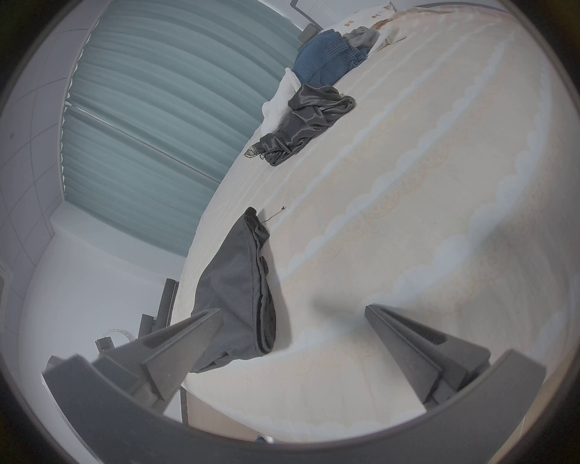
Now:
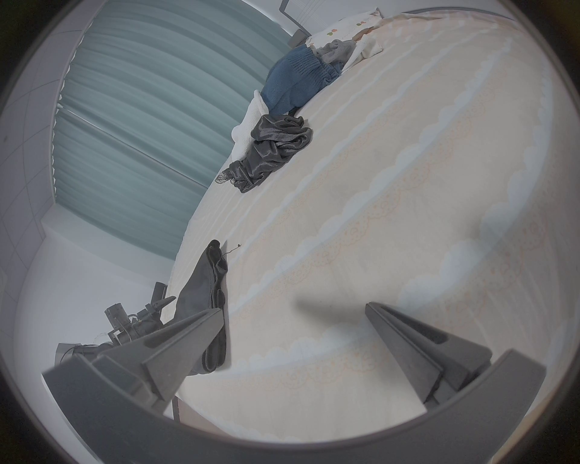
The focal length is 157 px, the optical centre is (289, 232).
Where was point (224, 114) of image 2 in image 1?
[237, 108]
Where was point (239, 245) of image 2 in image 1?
[283, 207]
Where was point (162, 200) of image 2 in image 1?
[174, 195]
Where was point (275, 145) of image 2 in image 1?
[319, 109]
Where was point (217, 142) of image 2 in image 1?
[229, 136]
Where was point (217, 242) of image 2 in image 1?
[252, 210]
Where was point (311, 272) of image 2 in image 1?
[401, 199]
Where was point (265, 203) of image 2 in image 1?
[313, 162]
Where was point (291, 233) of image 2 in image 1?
[360, 175]
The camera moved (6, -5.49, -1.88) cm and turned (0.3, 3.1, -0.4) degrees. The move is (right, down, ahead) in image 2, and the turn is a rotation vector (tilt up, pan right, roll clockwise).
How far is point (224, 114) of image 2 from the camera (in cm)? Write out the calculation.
Match in image 1: (237, 108)
Lens distortion: too large to triangulate
Depth ≈ 116.3 cm
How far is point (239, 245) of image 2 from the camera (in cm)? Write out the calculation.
Match in image 1: (283, 207)
Lens distortion: small
With the camera's turn undone = (283, 207) rotated by (-0.3, -3.1, 0.4) degrees = (275, 208)
Shift in y = 208 - 245 = -37 px
Pixels from centre = 208 - 232 = -24 px
Depth = (focal length · move down - pixels from centre · move ahead) / shift = (157 · (-5.49) - (-24) · (-1.88)) / (-37) = (-861.93 - 45.12) / (-37) = -907.05 / (-37) = 24.5 cm
